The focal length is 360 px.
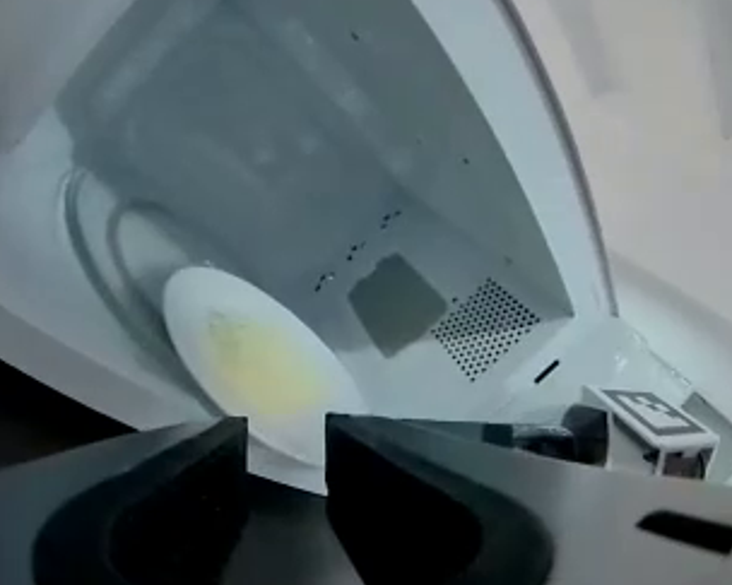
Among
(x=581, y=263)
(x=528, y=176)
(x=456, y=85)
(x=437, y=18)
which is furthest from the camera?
(x=581, y=263)

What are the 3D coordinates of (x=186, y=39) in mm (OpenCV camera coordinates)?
(-150, -219, 243)

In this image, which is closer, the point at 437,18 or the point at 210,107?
the point at 437,18

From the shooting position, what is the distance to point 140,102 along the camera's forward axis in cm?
25.1

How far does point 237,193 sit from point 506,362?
285 mm

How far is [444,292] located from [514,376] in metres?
0.10

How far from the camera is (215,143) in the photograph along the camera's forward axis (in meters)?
0.31

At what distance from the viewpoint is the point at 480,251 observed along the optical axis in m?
0.32

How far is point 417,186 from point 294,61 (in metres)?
0.18

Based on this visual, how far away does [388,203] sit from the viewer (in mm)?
424

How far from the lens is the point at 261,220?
14.54 inches

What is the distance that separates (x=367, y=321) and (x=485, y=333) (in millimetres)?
118

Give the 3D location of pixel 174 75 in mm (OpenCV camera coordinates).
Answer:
(-165, -192, 257)

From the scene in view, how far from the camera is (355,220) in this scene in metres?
0.42

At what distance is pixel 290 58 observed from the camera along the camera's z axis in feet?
0.95

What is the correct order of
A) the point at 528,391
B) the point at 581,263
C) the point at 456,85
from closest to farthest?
the point at 456,85 → the point at 581,263 → the point at 528,391

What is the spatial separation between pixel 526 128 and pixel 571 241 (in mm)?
80

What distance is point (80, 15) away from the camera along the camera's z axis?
0.07 m

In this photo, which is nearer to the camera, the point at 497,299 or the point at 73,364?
the point at 73,364

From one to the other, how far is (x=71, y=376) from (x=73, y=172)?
14.0cm

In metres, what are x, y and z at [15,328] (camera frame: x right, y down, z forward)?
(-0.133, 0.019, 0.103)

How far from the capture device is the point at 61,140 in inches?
6.51

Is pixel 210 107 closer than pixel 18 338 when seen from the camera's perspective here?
No
